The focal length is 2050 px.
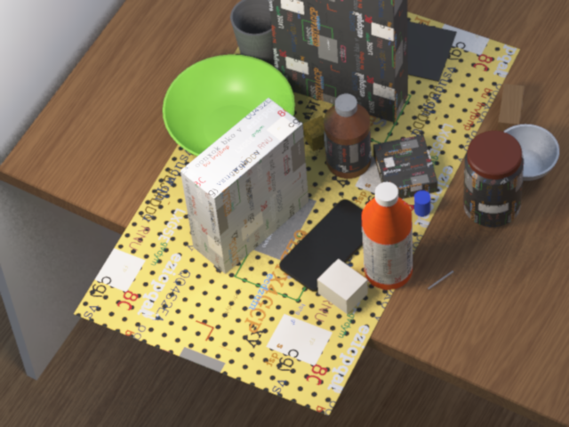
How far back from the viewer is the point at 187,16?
122.40 inches

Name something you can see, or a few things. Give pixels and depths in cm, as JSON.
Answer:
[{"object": "jar", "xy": [492, 179], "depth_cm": 276.8}, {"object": "bottle", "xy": [388, 238], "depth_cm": 271.1}]

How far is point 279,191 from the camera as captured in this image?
281.8 cm

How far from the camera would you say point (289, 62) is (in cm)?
295.9

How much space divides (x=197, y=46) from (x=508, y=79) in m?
0.467

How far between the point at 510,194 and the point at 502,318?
0.561 ft

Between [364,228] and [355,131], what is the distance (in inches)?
7.06

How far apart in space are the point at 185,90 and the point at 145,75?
93 millimetres

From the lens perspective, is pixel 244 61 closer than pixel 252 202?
No

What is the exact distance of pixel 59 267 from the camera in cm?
340.7

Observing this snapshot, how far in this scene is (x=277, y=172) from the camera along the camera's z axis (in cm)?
278.0

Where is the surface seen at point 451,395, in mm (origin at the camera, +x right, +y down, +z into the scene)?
(280, 306, 3448)

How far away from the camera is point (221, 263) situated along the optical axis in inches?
111.34

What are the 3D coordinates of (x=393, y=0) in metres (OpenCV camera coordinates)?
(0.146, -0.285, 2.747)

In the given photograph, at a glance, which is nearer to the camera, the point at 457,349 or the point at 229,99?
the point at 457,349

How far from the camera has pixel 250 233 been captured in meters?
2.827

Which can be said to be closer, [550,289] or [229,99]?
[550,289]

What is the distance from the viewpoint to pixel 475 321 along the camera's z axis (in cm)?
278.2
